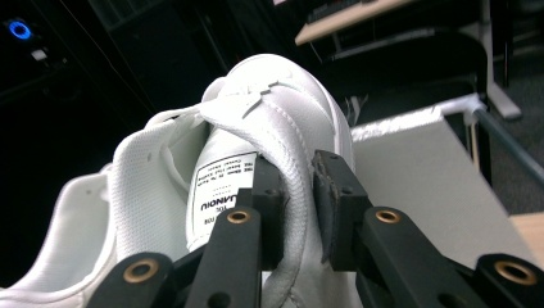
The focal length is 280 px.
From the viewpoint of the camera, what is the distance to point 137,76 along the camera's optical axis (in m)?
1.691

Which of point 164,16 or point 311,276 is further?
point 164,16

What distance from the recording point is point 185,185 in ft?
0.392

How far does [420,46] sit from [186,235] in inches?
29.12

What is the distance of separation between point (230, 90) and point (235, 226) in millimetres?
99

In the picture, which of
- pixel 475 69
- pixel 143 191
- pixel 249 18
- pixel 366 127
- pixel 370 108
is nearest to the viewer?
pixel 143 191

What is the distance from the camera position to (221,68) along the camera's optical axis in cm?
186.3

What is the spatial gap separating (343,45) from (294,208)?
1.867m

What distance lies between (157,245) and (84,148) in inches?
58.21

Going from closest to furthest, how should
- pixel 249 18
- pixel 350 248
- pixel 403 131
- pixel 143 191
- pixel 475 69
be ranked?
pixel 350 248 → pixel 143 191 → pixel 403 131 → pixel 475 69 → pixel 249 18

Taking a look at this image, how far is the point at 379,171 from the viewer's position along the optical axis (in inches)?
10.28

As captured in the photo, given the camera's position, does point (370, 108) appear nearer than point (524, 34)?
Yes

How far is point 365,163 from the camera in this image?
0.272 meters

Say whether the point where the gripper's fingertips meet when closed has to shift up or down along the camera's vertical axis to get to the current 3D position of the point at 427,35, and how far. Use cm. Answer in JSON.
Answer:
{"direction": "up", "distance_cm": 28.4}

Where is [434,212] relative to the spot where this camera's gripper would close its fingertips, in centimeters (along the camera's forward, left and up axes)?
(9.7, -11.5, -3.5)

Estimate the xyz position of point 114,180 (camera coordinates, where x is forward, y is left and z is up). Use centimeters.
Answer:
(9.5, 5.3, -0.9)

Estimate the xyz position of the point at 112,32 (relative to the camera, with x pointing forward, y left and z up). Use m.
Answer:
(1.584, 0.911, 0.701)

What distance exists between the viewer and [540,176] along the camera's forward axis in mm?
179

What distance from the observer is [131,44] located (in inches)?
63.94

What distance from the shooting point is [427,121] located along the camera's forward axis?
269 millimetres

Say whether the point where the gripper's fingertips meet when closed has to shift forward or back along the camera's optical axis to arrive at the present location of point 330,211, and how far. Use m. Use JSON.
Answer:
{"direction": "back", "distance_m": 0.030}

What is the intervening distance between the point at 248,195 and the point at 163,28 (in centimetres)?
178.8

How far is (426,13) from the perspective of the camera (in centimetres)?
164.7

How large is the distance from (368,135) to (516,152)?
0.117 meters

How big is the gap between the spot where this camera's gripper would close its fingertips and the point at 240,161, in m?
0.025

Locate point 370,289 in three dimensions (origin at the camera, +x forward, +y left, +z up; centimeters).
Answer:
(6.9, -2.5, -3.4)

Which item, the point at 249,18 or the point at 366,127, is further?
the point at 249,18
